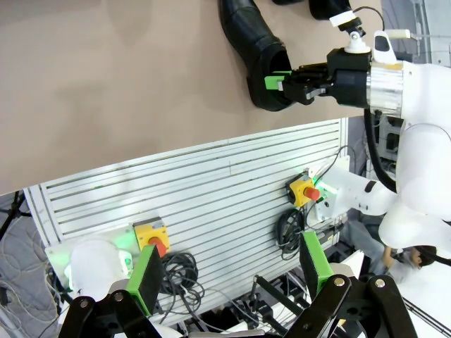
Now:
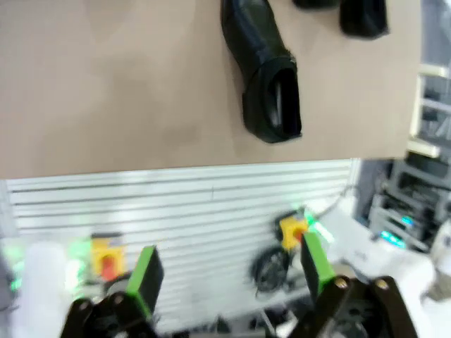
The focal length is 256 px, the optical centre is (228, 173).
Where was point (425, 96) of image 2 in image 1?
[397, 58]
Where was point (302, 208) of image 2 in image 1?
[306, 170]
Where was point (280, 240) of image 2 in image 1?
[292, 202]
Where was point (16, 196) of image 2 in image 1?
[57, 202]
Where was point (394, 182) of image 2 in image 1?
[382, 145]
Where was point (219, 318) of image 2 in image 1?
[257, 279]
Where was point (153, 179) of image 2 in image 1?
[179, 163]
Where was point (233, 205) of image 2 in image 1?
[249, 176]
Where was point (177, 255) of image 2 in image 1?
[208, 230]
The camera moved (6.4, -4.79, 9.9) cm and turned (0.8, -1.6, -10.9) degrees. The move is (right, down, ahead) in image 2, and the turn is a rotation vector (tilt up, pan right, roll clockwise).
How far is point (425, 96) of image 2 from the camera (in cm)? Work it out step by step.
Match in image 1: (397, 58)
Lens distortion: too large to triangulate
Estimated depth: about 180.2 cm
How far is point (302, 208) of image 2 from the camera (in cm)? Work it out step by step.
Match in image 1: (306, 170)
Lens distortion: small
Without the rotation = (306, 170) rotated by (-0.8, 1.6, 10.9) degrees = (313, 189)
Shift in y = 189 - 208 = -19 px
Pixels from centre = 189 - 173 = 16 px
Depth = (focal length * move down - pixels from centre * move ahead) / shift = (256 * (-4.79) - 16 * 9.9) / (-19) = (-1226.24 - 158.4) / (-19) = -1384.64 / (-19) = 72.9 cm
